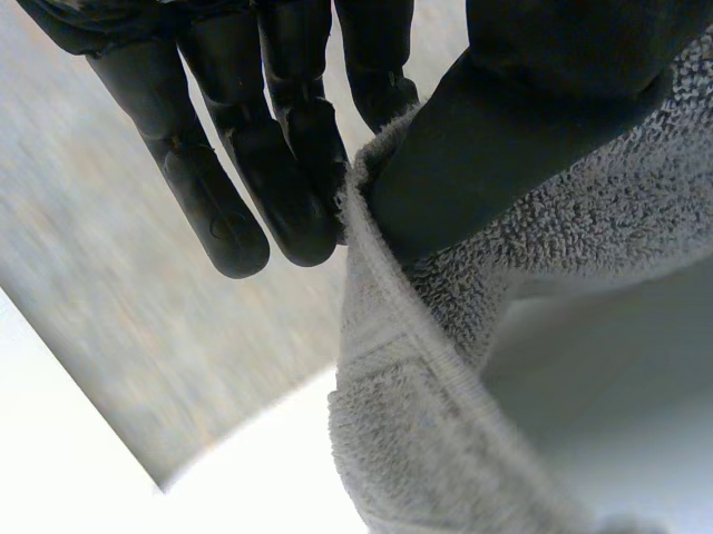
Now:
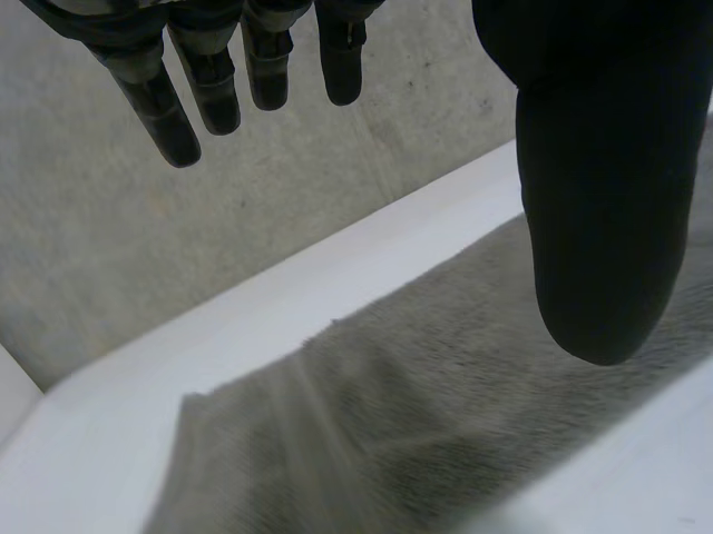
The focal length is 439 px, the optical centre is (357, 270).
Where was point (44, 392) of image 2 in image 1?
[158, 485]
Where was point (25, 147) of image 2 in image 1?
[138, 258]
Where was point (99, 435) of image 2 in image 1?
out of view
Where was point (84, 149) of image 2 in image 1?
[186, 253]
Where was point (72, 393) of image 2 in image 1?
[186, 489]
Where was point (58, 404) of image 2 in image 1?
[174, 501]
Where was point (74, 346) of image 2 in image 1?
[185, 439]
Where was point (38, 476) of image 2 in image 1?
out of view
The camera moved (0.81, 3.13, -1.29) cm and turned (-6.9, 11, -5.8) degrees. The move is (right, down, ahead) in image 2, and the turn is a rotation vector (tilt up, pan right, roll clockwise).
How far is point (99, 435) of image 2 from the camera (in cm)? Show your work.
Same point in image 1: out of view, so can't triangulate
Estimated depth ≈ 41.7 cm
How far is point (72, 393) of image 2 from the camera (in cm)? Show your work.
Same point in image 1: (186, 489)
Lens distortion: small
Without the rotation = (186, 489) rotated by (6.9, -11, 5.8) degrees = (71, 422)
Shift in y = 422 - 393 = 29 px
Pixels from centre = 422 - 270 = 152 px
Depth = (focal length * move down - pixels from centre * move ahead) / shift = (439 * 3.13 - 152 * (-1.29)) / 29 = (1374.07 - (-196.08)) / 29 = 1570.15 / 29 = 54.1 cm
